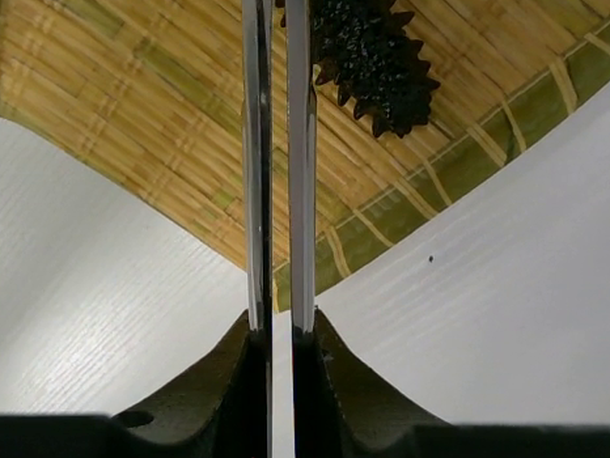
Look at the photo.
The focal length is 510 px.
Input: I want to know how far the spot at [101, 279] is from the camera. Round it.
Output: Approximately 0.22 meters
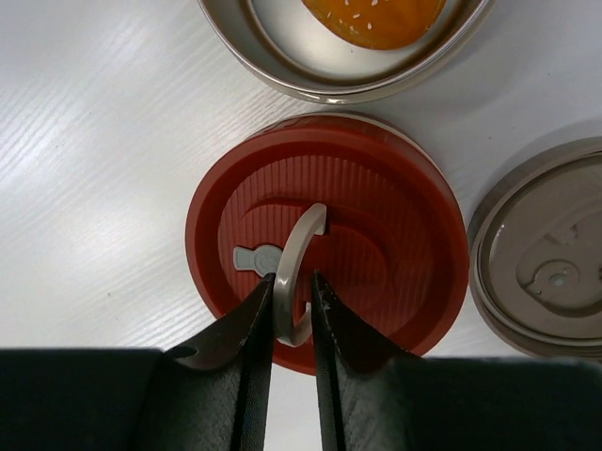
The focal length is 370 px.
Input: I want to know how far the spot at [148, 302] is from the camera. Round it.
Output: Approximately 0.26 meters
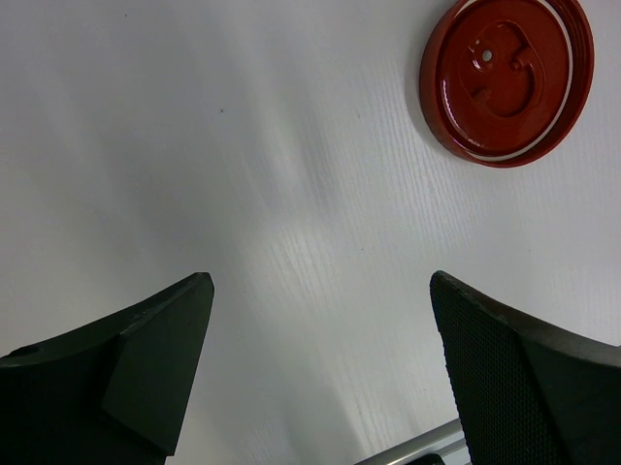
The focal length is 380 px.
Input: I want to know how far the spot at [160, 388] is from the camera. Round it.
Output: Approximately 0.10 meters
